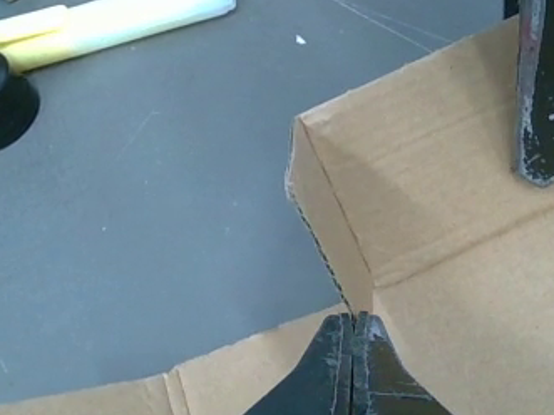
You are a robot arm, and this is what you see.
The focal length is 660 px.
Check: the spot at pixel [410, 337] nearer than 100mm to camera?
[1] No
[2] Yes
[1]
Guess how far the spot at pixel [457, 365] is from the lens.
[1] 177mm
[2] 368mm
[1]
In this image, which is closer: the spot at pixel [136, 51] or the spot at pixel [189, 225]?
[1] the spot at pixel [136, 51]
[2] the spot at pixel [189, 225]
[2]
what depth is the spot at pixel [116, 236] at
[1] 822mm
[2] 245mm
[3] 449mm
[2]
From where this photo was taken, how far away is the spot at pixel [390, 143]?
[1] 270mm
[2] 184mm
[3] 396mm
[2]
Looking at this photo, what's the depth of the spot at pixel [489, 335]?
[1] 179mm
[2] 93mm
[1]
